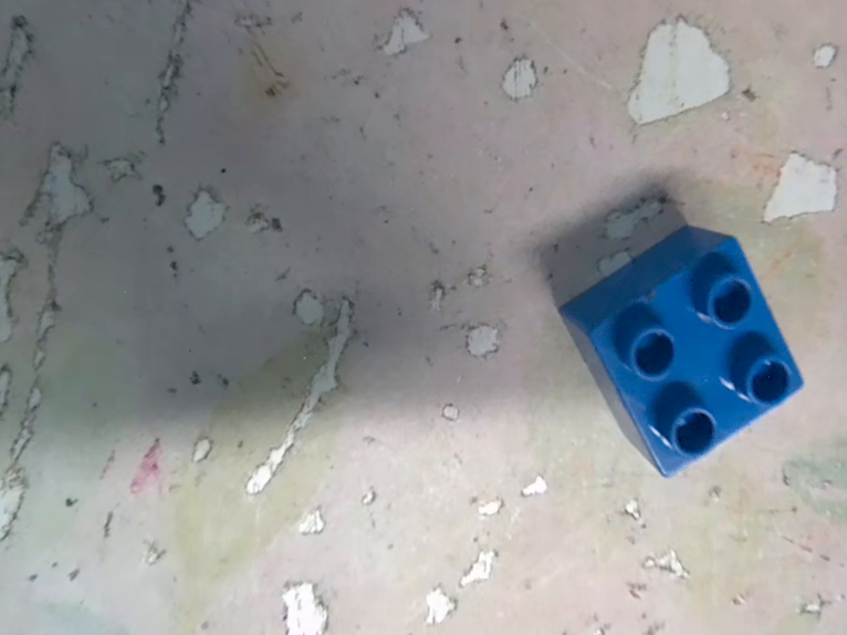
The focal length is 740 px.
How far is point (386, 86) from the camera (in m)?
0.138
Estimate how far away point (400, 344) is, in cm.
14.5
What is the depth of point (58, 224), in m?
0.133
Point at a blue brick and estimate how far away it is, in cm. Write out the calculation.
Position in the image: (682, 346)
Edge pixels: (608, 396), (763, 295)
Span in pixels = √((763 − 608)² + (396 − 295)²) = 185 px
True span ≈ 3.1 cm
Depth = focal length × true span / span in pixels = 740 × 3.1 / 185 = 12.4 cm
